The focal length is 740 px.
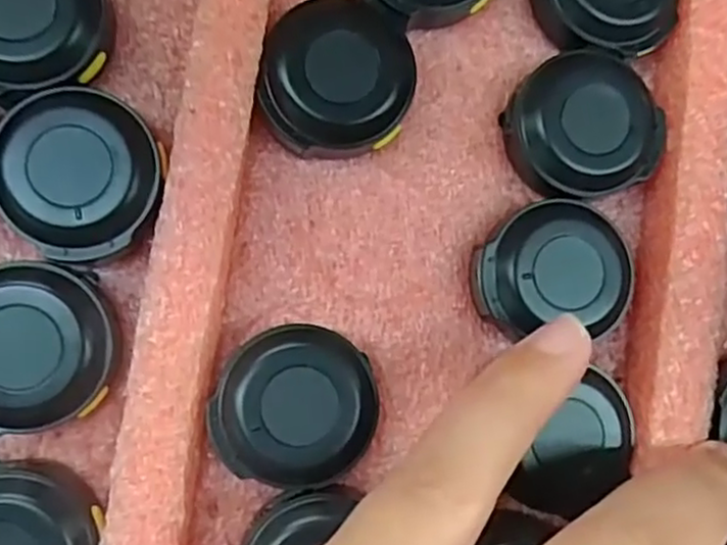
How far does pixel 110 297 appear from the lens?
14.0 cm

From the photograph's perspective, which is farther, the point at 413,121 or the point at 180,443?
the point at 413,121

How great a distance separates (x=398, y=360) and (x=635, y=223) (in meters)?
0.059

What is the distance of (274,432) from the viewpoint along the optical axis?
131 mm

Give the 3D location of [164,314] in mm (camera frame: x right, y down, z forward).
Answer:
(-35, 7, 130)

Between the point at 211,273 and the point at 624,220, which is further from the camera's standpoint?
the point at 624,220

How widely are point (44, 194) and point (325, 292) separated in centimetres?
5.5

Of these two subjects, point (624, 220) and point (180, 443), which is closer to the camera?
point (180, 443)

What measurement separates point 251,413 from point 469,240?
5.6 centimetres

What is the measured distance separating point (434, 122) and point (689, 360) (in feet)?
0.228

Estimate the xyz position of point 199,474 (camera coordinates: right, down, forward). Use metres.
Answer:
(-0.031, 0.038, 0.139)

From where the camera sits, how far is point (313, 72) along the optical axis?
138 mm

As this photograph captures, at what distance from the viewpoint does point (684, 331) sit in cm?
14.5

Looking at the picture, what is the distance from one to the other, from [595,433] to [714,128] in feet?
0.217

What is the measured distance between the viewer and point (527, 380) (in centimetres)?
12.1

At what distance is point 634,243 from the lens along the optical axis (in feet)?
0.512

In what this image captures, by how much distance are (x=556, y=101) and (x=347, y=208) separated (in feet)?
0.152

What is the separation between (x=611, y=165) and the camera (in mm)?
145

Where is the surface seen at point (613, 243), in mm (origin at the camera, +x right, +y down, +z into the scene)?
(49, -6, 145)

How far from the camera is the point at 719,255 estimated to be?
148 millimetres

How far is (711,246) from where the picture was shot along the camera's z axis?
0.147 metres
